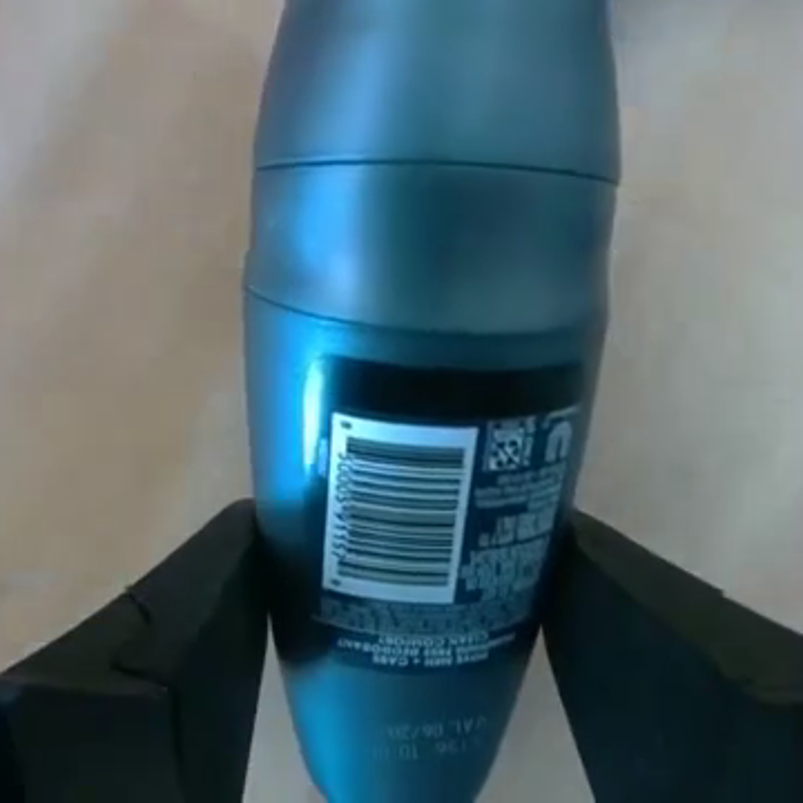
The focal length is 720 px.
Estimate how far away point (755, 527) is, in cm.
12.3
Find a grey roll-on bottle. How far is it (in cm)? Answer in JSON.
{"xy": [429, 355], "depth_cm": 7.3}
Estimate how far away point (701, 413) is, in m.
0.12
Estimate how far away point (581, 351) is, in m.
0.08
